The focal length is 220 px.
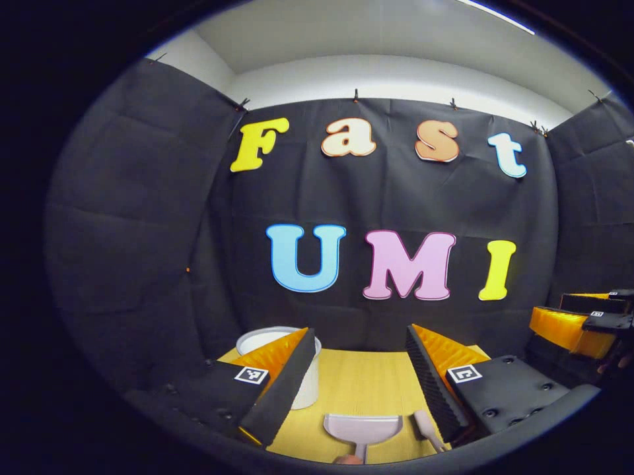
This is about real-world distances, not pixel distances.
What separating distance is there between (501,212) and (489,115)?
1.410ft

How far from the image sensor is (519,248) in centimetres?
39.5

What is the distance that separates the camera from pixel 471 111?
460 mm

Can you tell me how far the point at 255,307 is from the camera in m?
0.596

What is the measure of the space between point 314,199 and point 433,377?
1.807 feet

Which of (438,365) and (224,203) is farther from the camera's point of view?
(224,203)

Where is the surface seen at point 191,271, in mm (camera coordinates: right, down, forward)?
(-471, 134, 671)

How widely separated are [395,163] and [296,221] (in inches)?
13.11

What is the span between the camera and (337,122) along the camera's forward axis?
0.590 metres

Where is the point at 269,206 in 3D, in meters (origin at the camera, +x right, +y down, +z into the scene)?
(-0.145, -0.103, 0.614)

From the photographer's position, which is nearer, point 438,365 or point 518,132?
point 438,365

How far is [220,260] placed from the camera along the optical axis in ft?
2.125

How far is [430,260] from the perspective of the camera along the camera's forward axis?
0.479 m

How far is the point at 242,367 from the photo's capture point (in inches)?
2.98

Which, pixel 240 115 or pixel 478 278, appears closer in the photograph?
pixel 478 278

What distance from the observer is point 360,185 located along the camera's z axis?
1.783ft

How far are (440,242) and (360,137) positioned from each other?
416 millimetres

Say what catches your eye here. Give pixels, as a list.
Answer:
- desktop (358, 382)
